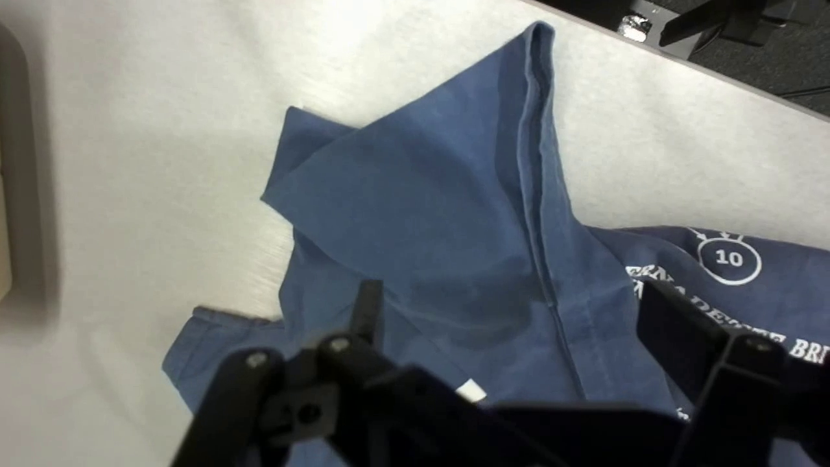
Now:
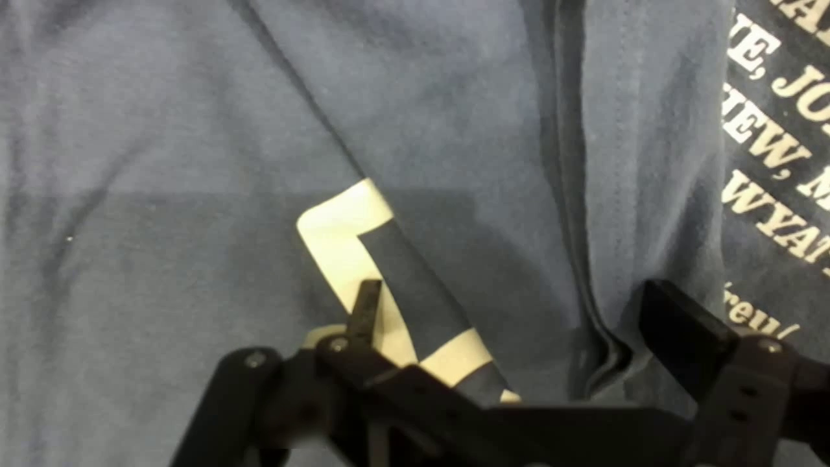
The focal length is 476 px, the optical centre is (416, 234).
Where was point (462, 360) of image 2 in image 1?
out of view
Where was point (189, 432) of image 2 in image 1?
on the gripper
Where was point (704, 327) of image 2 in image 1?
on the gripper
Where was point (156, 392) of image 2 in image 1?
out of view
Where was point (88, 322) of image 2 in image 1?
out of view
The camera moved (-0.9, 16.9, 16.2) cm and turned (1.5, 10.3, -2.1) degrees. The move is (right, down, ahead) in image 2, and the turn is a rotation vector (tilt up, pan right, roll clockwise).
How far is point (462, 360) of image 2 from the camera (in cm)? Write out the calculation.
Same point in image 1: out of view, so can't triangulate
Estimated depth ~ 16.2 cm
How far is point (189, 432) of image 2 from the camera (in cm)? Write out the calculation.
Same point in image 1: it moves with the camera, so can't triangulate
Estimated depth ~ 8.8 cm
